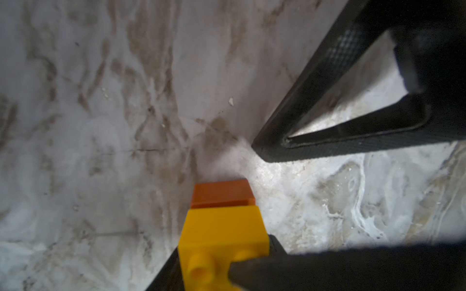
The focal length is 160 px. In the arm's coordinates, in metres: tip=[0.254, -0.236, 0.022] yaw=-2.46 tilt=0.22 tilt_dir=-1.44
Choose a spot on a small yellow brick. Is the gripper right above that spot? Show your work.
Small yellow brick: at (224, 233)
Where the gripper would land: (228, 227)
Offset right in the image ≈ -0.005 m
Offset up in the image ≈ 0.030 m (measured parallel to the ground, though from here the point appears below the landing spot)
Image right, in the arm's axes = (cos(yaw), sin(yaw)) = (cos(-2.46), sin(-2.46)) = (-0.777, -0.630)
Image up, in the arm's axes = (-sin(yaw), cos(yaw)) = (0.630, -0.777)
Move = offset right × image right + offset up × image up = -0.005 × (-0.777, -0.630) + 0.030 × (0.630, -0.777) = (0.023, -0.020) m
New position = tip + move = (0.254, -0.236) + (0.023, -0.020) = (0.277, -0.256) m
Length of the move = √(0.023² + (-0.020)²) = 0.030 m
Lined up (within 0.02 m)? 0.030 ≥ 0.02, so no
